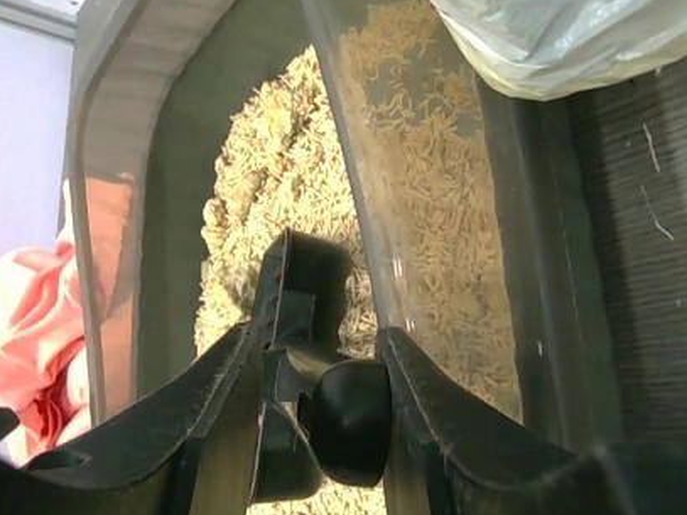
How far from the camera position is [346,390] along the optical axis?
123 millimetres

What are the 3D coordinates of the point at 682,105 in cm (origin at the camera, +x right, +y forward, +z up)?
(10.1, 19.9, 4.5)

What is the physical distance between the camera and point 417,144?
166mm

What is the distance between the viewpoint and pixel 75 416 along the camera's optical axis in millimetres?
575

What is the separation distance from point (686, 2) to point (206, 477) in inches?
3.51

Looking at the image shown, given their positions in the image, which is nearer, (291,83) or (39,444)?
(291,83)

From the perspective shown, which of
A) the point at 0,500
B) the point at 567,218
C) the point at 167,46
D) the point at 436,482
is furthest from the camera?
the point at 167,46

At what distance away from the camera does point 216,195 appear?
389 millimetres

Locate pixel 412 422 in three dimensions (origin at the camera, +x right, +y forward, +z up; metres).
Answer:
(0.009, 0.090, -0.023)

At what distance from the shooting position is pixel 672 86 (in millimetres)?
202

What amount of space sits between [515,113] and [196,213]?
0.25m

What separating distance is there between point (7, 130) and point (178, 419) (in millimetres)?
861

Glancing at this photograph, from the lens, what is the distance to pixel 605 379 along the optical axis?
7.29 inches

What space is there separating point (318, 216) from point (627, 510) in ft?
0.94

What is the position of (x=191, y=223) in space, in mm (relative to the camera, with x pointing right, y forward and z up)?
(-88, 383, 20)

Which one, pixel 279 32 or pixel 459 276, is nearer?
pixel 459 276

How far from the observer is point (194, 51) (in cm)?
33.6

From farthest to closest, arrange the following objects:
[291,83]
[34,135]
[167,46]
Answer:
1. [34,135]
2. [291,83]
3. [167,46]

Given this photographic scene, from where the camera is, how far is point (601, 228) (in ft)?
0.70

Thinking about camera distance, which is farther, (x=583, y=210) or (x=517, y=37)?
(x=583, y=210)

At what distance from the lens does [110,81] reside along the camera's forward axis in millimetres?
321

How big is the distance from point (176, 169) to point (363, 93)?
241 millimetres

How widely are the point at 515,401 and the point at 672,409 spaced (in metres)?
0.07
